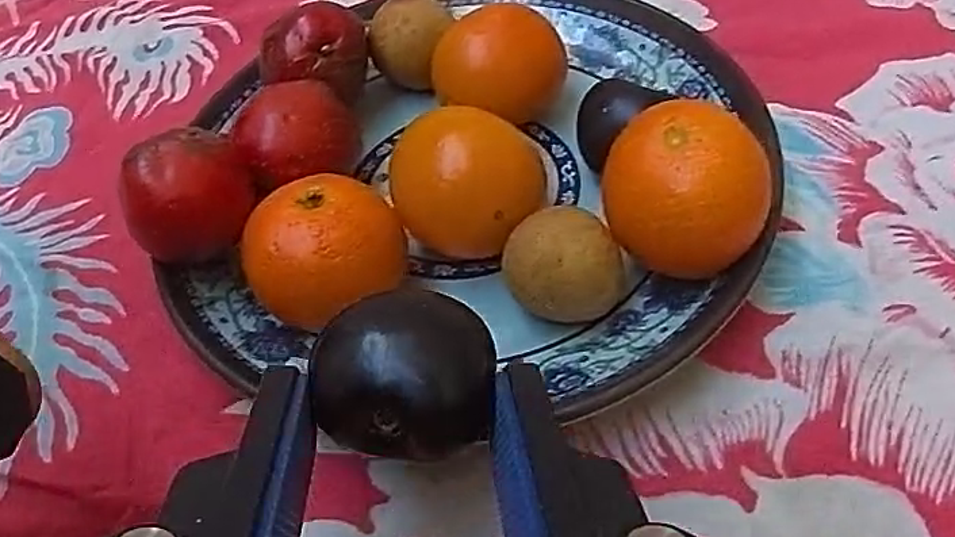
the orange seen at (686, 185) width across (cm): 3.3
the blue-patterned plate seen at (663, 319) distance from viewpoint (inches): 6.2
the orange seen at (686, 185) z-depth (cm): 14.8
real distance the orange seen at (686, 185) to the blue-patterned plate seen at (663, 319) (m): 0.028
